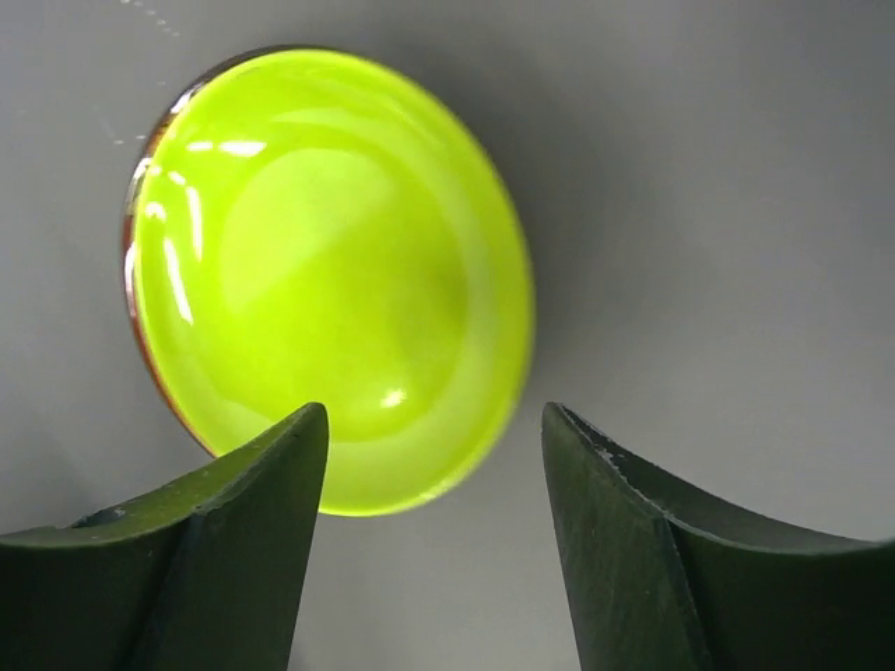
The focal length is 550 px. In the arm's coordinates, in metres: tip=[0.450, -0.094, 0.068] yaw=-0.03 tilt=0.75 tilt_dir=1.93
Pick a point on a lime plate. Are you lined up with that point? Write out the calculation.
Lime plate: at (325, 243)
Where the gripper would land if lowered straight down: (470, 382)
Error right in the image ≈ -0.055 m
Error up in the image ≈ 0.044 m
Image right, in the arm's axes = (cos(yaw), sin(yaw)) = (cos(-0.03), sin(-0.03)) = (1.000, -0.030)
Image up, in the arm's axes = (-sin(yaw), cos(yaw)) = (0.030, 1.000)
Move = error right · image right + error up · image up = -0.055 · (1.000, -0.030) + 0.044 · (0.030, 1.000) = (-0.054, 0.046) m
New position = tip + move = (0.450, -0.094) + (-0.054, 0.046) = (0.396, -0.048) m
Distance to move = √((-0.054)² + 0.046²) = 0.071 m
Lined up (within 0.02 m)? 0.071 ≥ 0.02, so no
